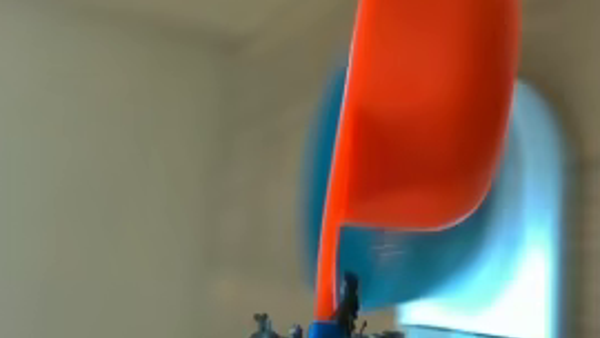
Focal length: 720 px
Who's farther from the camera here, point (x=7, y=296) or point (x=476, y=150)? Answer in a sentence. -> Of the two, point (x=7, y=296) and point (x=476, y=150), the farther is point (x=7, y=296).
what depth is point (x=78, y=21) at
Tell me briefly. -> The camera sees point (x=78, y=21) at a depth of 112.8 cm.
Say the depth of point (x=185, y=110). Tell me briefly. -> Point (x=185, y=110) lies at roughly 121.2 cm from the camera.
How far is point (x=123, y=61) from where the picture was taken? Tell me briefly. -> The photo places point (x=123, y=61) at a depth of 116.1 cm.
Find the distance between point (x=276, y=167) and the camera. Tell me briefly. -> The distance between the lens and point (x=276, y=167) is 92.6 cm.
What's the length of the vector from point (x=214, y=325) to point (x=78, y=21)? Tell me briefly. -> As the crow flies, point (x=214, y=325) to point (x=78, y=21) is 50.9 cm.
